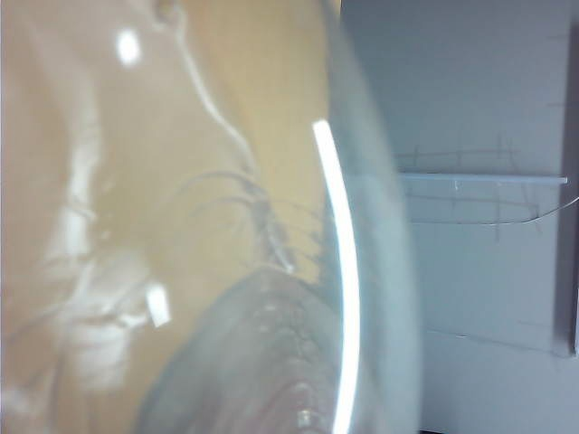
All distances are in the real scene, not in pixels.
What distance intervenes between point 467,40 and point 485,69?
13.4 cm

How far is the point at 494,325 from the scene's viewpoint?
158.5cm

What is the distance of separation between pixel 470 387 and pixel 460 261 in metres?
0.488

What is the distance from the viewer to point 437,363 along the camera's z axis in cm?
163.6

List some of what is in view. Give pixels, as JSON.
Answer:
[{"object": "clear bottle", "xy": [182, 225]}]

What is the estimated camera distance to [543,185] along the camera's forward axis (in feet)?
5.051

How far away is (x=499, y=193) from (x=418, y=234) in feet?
1.107

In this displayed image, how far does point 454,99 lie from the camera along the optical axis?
1.625 metres

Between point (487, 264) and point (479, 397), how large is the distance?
51.6 cm

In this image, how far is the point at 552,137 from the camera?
5.000 feet

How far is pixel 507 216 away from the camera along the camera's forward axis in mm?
1576

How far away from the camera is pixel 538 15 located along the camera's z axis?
151.4 centimetres

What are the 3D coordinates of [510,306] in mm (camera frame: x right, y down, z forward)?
(820, 343, 1571)

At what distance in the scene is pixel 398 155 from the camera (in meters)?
1.696

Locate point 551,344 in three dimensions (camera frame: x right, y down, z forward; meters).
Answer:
(0.953, 0.477, 1.532)
